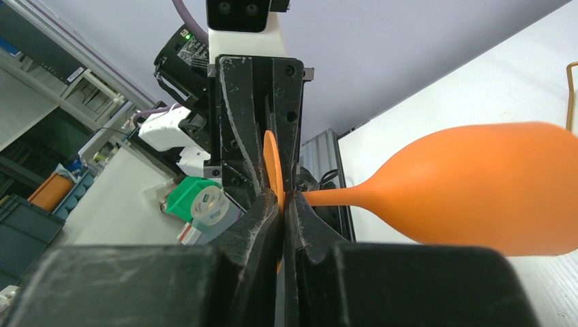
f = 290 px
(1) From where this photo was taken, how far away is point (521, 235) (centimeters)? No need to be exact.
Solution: About 15 cm.
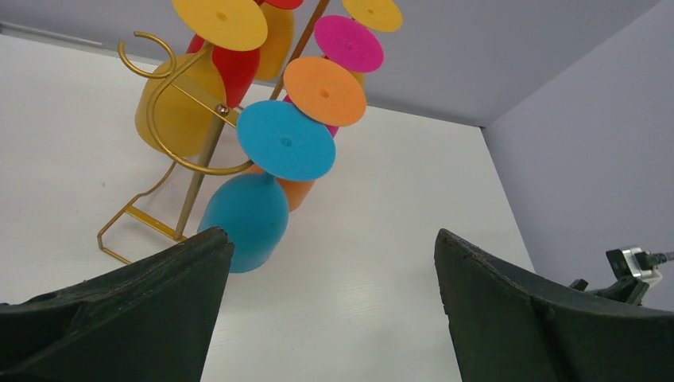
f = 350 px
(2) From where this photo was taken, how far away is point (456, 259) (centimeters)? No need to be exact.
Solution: About 12 cm.
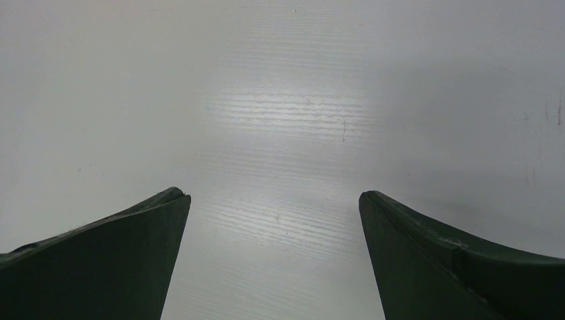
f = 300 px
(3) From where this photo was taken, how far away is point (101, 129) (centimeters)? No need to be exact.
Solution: About 35 cm.
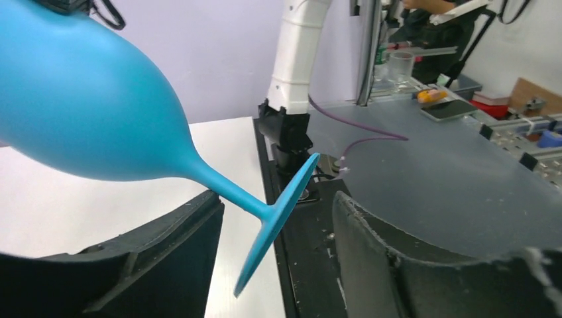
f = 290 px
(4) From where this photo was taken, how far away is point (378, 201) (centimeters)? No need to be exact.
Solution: About 52 cm.
